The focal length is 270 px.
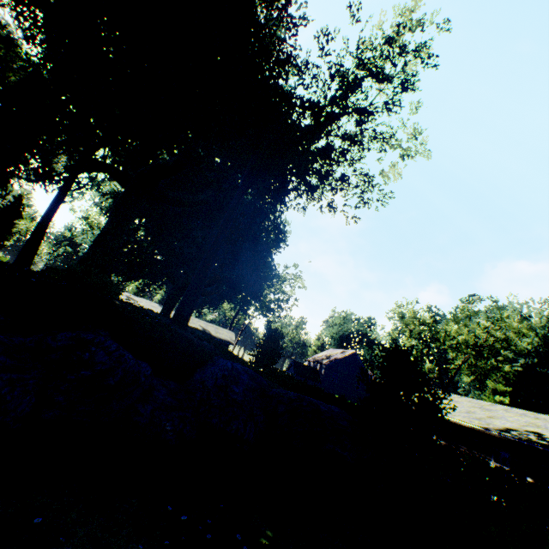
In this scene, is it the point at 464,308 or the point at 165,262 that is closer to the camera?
the point at 165,262

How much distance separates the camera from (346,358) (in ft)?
177

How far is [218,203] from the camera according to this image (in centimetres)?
3219

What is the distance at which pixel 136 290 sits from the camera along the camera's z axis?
6625 cm

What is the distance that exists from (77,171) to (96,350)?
17996 millimetres

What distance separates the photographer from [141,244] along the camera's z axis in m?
34.9

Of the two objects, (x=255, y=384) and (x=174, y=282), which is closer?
(x=255, y=384)

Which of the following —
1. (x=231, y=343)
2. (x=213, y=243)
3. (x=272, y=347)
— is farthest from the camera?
(x=231, y=343)

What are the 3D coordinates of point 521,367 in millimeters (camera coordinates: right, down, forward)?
(51211, 19327, 57000)

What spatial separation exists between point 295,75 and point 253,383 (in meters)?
18.4

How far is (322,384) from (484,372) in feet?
134

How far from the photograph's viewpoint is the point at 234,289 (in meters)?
41.4

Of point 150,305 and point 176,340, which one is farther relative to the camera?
point 150,305

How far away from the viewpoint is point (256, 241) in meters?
31.9

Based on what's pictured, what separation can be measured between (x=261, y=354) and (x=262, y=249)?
13.3 meters

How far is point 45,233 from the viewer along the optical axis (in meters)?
18.0

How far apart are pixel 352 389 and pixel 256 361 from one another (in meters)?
28.2

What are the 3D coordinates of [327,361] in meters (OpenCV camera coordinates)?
(10.29, 16.98, 53.53)

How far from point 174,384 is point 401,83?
15355 mm

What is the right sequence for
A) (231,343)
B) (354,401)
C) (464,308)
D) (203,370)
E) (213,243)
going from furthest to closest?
(354,401) → (231,343) → (464,308) → (213,243) → (203,370)

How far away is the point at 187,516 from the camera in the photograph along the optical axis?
4.86 m

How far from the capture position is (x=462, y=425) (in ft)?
62.7

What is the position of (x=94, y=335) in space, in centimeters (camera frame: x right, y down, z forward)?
(-462, 158, 705)
